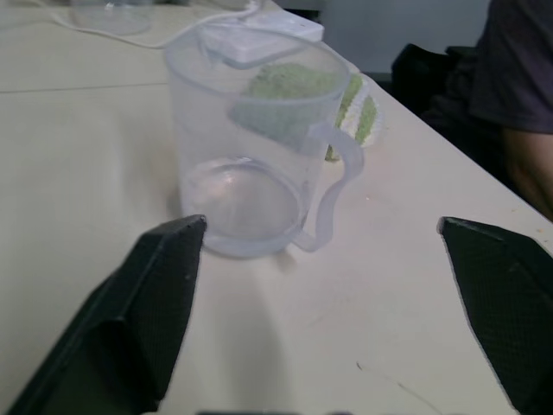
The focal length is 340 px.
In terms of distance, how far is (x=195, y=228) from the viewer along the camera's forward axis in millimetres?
95

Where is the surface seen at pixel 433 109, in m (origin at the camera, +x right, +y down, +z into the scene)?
(0.342, -0.207, 0.714)

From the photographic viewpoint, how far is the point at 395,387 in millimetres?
160

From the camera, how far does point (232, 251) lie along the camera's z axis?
20.3 centimetres

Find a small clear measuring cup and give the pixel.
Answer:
[251,151]

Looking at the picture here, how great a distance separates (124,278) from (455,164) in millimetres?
345

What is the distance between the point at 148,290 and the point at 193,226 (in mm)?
32

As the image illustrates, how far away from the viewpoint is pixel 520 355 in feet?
0.219

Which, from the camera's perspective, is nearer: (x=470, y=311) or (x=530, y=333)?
(x=530, y=333)

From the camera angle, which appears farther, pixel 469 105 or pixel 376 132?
pixel 469 105

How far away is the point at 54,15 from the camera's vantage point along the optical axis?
1.384 feet

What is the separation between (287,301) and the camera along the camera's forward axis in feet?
0.614

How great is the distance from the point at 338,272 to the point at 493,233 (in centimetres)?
13.3

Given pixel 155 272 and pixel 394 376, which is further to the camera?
pixel 394 376

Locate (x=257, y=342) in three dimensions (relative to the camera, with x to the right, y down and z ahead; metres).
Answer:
(-0.007, 0.067, 0.167)

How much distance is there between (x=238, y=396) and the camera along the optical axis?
0.148 m

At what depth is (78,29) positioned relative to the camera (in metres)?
0.409

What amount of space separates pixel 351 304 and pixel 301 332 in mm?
35
